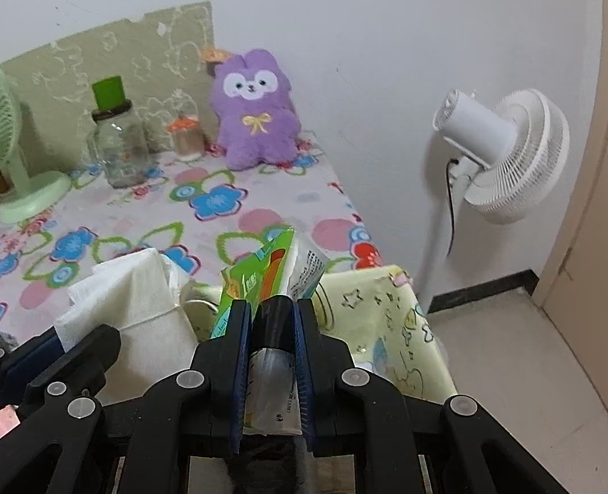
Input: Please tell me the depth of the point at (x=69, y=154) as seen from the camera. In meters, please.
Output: 0.606
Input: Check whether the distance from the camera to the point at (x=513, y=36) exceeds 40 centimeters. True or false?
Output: True.
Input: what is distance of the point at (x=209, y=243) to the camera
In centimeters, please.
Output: 40.7
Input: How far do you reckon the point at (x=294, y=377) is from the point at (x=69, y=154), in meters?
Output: 0.737
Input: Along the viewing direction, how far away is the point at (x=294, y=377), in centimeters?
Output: 10.8
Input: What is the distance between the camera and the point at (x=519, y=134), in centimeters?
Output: 54.6
